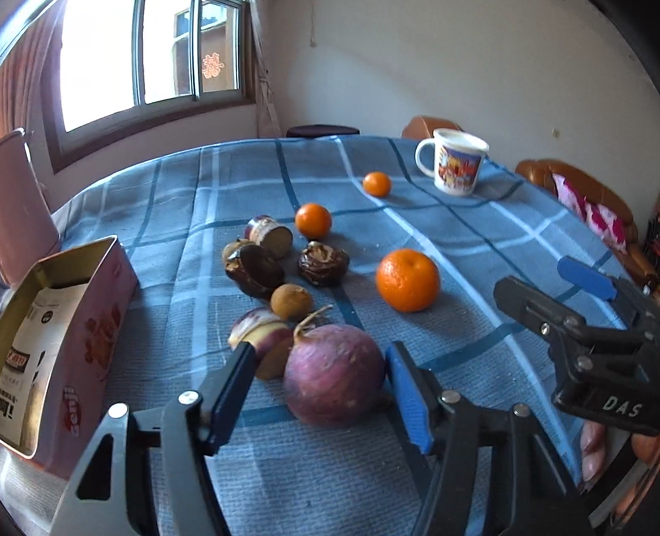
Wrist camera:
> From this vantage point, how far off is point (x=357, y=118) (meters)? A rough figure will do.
2.13
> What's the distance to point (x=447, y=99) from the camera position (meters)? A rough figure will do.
1.81
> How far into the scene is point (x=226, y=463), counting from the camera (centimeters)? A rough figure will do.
9
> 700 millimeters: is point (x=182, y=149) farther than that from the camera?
yes
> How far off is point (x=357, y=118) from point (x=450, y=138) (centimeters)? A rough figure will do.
213
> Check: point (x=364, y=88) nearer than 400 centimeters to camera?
yes
